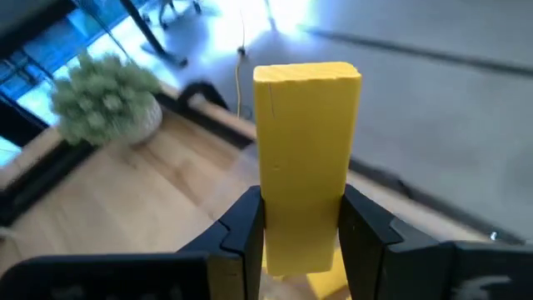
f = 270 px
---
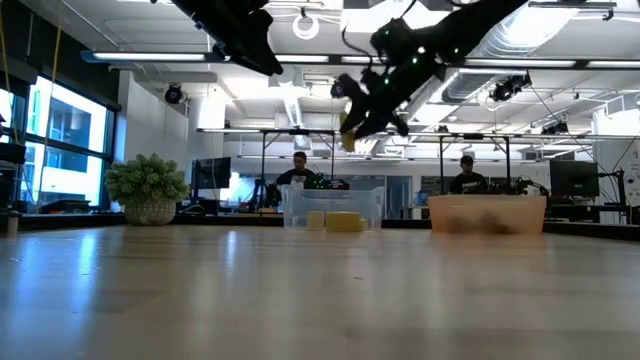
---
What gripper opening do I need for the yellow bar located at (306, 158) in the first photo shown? 2.9 centimetres
